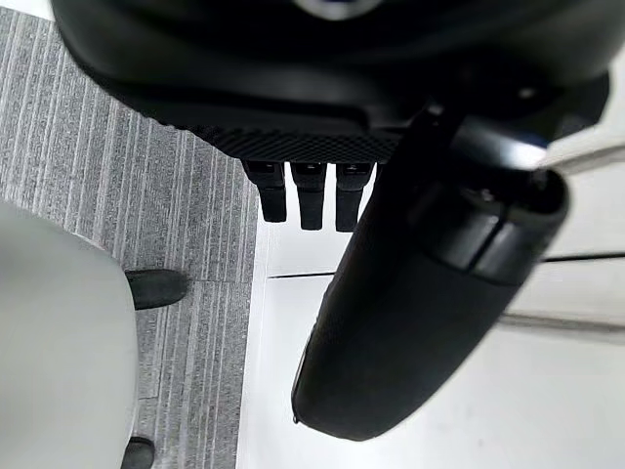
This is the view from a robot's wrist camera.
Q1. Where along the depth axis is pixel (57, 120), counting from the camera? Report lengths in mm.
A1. 506 mm.

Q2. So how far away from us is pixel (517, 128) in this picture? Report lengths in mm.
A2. 45 mm.

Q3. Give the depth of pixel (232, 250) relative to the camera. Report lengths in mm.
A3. 622 mm.

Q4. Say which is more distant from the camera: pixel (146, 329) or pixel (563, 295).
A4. Pixel (146, 329).

